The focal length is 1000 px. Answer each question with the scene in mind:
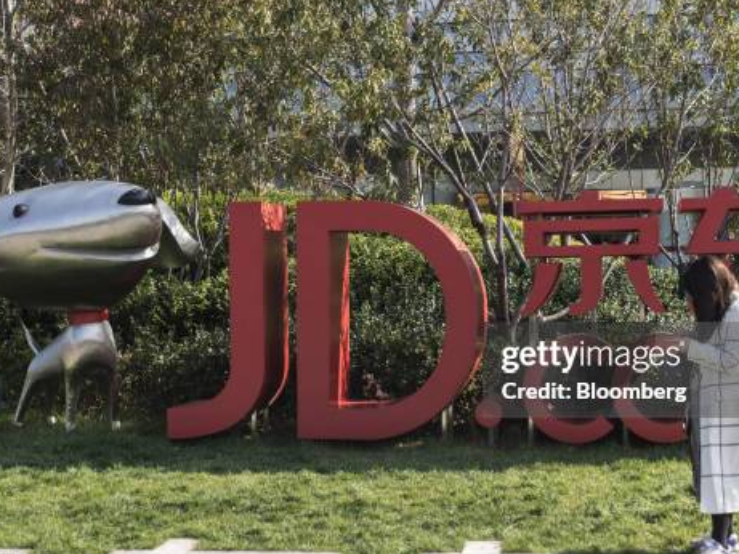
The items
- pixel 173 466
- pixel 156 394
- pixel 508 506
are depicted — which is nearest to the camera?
pixel 508 506

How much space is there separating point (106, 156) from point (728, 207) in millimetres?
6165

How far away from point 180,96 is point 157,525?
16.1 ft

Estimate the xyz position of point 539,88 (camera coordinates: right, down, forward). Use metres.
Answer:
(1.70, -1.89, 9.96)

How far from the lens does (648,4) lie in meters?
9.84

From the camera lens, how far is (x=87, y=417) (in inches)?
372

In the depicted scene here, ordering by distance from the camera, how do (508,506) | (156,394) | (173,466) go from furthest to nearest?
(156,394) > (173,466) > (508,506)

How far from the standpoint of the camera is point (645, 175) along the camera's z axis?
45.6 ft

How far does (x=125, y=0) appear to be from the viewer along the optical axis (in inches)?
388

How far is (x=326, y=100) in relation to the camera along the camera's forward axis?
923 centimetres

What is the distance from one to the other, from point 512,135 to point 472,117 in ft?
3.39

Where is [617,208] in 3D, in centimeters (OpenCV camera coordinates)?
(203, -56, 812)

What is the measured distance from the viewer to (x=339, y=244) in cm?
880

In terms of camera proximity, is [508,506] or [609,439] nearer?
[508,506]

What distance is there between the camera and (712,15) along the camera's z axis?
9.24 m

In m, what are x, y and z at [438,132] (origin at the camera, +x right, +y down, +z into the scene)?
(0.61, -1.29, 8.88)

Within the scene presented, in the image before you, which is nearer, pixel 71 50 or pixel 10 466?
pixel 10 466

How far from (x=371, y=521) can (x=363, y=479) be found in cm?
105

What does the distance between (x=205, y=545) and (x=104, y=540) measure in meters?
0.65

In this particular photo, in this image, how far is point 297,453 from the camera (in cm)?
822

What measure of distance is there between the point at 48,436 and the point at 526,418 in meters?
4.16

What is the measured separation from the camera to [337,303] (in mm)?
8616
